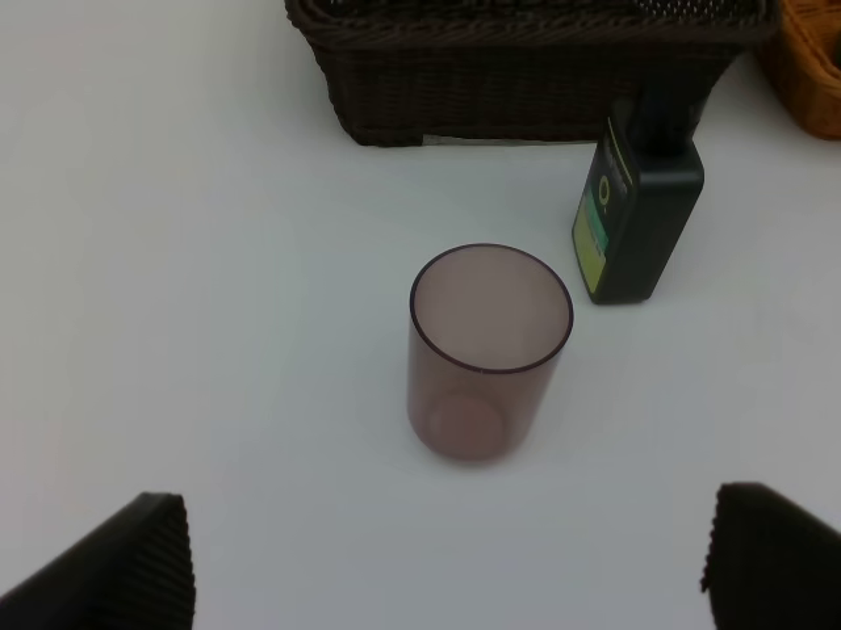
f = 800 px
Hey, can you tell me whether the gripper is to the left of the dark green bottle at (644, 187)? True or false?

true

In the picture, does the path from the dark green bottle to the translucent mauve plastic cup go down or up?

down

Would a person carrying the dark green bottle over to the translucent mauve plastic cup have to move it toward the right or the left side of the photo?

left

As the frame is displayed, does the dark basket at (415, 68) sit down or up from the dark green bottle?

up

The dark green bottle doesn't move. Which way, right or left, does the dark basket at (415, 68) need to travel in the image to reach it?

right

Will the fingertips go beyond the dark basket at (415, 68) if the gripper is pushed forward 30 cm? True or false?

false

